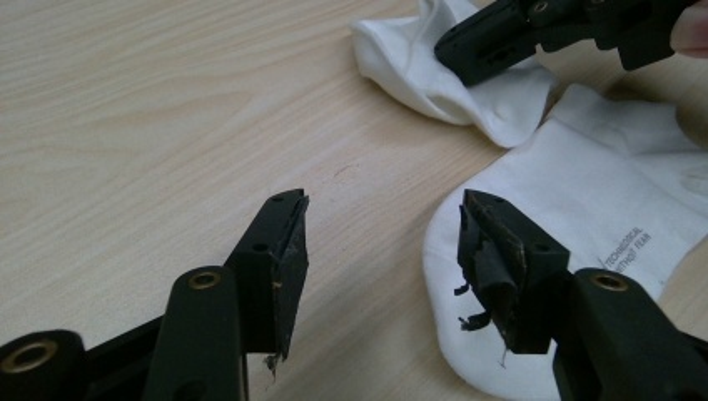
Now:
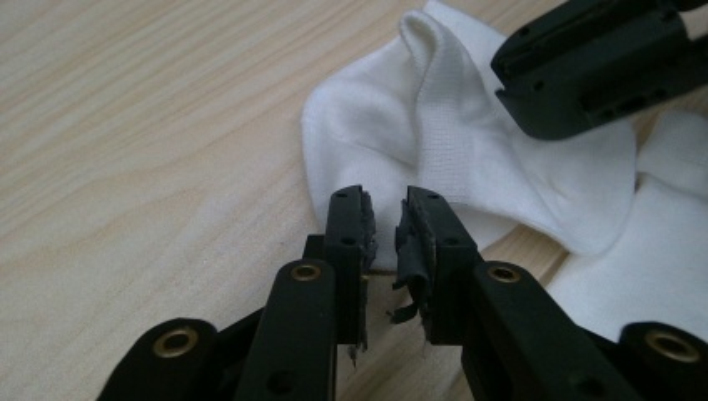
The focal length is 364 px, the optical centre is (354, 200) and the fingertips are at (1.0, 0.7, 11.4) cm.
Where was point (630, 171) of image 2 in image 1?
[540, 105]
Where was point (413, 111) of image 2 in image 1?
[411, 45]
